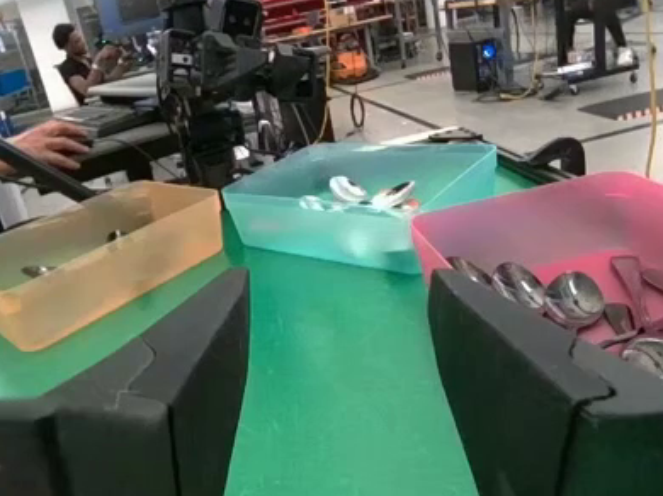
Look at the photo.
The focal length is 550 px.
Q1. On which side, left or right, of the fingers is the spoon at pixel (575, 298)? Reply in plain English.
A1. To line up with the spoon at pixel (575, 298), the gripper must shift right.

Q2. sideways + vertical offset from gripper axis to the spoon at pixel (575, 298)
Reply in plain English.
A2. To center the spoon at pixel (575, 298) on the tool axis, the gripper moves 7.4 inches right and 5.5 inches down.

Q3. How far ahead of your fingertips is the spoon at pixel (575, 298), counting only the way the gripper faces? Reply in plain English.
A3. Along where the gripper points, the separation between its tips and the spoon at pixel (575, 298) is 9.1 inches.

